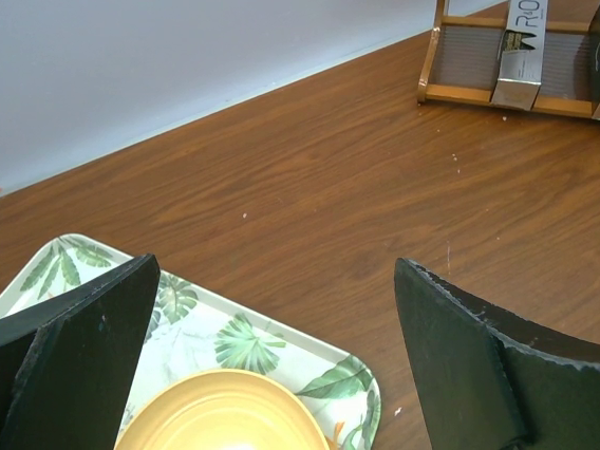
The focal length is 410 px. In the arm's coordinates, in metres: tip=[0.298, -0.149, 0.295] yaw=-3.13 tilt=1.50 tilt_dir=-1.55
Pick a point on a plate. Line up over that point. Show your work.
Plate: pixel (221, 408)
Going straight down, the gripper lands at: (343, 414)
Error right in the image ≈ -0.108 m
Error up in the image ≈ 0.006 m
Image right, in the arm's axes = (cos(yaw), sin(yaw)) = (cos(-3.13), sin(-3.13)) = (-1.000, -0.012)
Image up, in the arm's axes = (-sin(yaw), cos(yaw)) = (0.012, -1.000)
Move = error right × image right + error up × image up = -0.108 × (-1.000, -0.012) + 0.006 × (0.012, -1.000) = (0.108, -0.005) m
Goal = tip + move = (0.298, -0.149) + (0.108, -0.005) = (0.406, -0.154) m
Length of the move = √(0.108² + (-0.005)²) = 0.108 m
Lined up already (within 0.02 m)? 0.108 ≥ 0.02, so no
